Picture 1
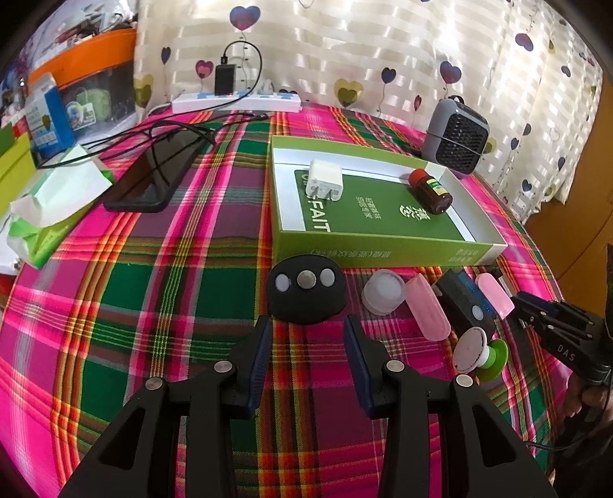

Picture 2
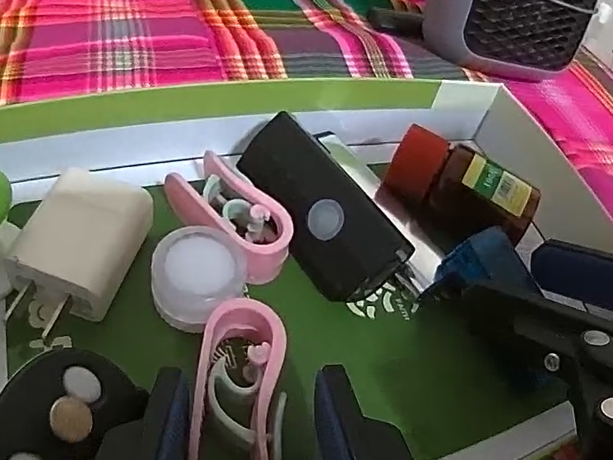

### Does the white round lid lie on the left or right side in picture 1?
Right

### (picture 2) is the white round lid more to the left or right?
Left

